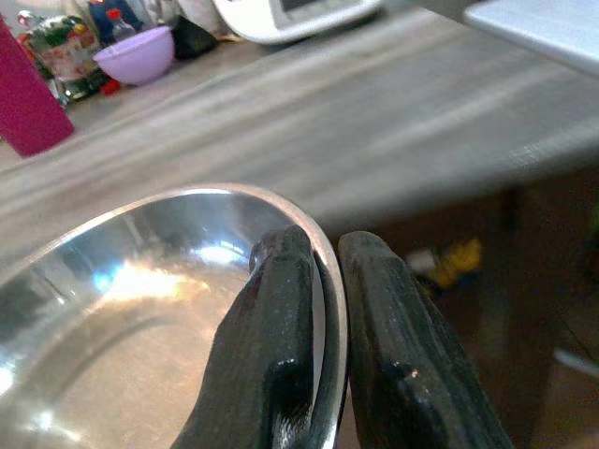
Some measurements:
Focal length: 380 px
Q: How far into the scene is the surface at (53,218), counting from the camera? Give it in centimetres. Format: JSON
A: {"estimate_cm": 34.8}
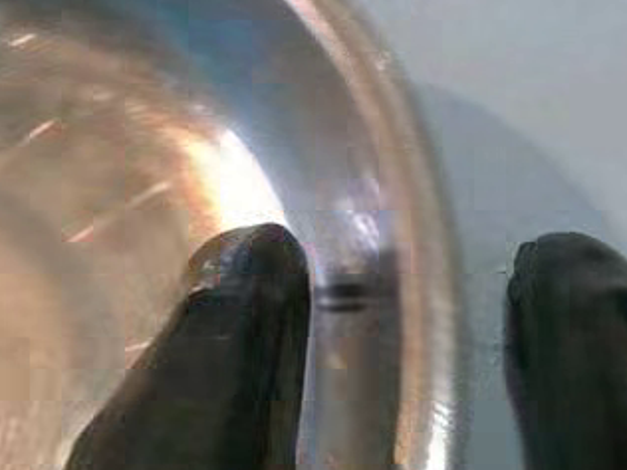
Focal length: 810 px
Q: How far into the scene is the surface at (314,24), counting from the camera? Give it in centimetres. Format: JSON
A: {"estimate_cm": 12.0}
